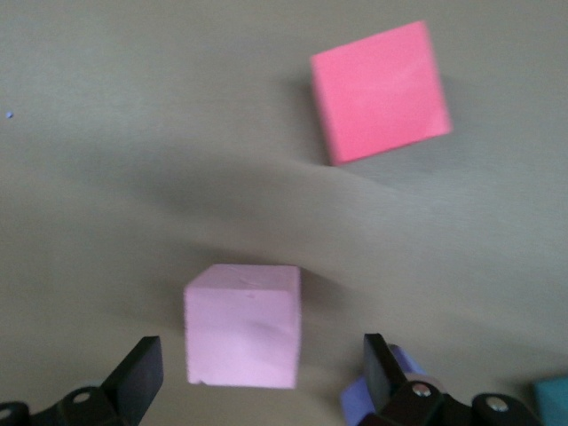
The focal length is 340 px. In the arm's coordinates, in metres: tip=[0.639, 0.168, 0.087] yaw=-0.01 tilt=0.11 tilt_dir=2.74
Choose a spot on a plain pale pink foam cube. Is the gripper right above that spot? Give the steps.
Plain pale pink foam cube: at (243, 312)
Going straight down, the gripper lands at: (271, 315)
Offset right in the picture ≈ -0.016 m
Offset up in the picture ≈ 0.002 m
Picture right, in the arm's axes = (cos(yaw), sin(yaw)) = (cos(-0.01), sin(-0.01)) = (1.000, -0.010)
Picture up, in the arm's axes = (-sin(yaw), cos(yaw)) = (0.010, 1.000)
Move = offset right · picture right + offset up · picture up = -0.016 · (1.000, -0.010) + 0.002 · (0.010, 1.000) = (-0.016, 0.002) m
Goal = tip + move = (0.639, 0.168) + (-0.016, 0.002) = (0.623, 0.170) m
Distance to move = √((-0.016)² + 0.002²) = 0.016 m
Lined up (within 0.02 m)? 0.016 < 0.02, so yes
